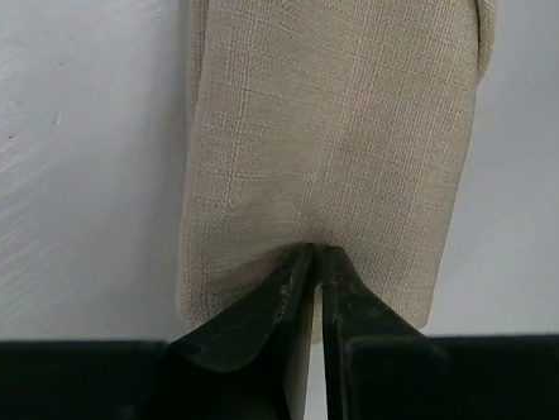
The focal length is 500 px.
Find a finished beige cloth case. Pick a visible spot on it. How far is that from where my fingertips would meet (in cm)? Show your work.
Where the fingertips would meet: at (316, 253), depth ~ 14.9 cm
Finished beige cloth case: at (342, 9), depth ~ 12.6 cm
Ahead = object depth - fingertip depth = 12.6 - 14.9 = -2.3 cm
Right of the fingertips ~ 0.7 cm
Down from the fingertips ~ -6.4 cm
Straight-line distance = sqrt(ahead**2 + right**2 + down**2) = sqrt((-2.3)**2 + 0.7**2 + (-6.4)**2) = 6.8 cm
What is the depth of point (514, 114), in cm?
18.7
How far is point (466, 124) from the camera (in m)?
0.142
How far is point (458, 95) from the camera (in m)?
0.137
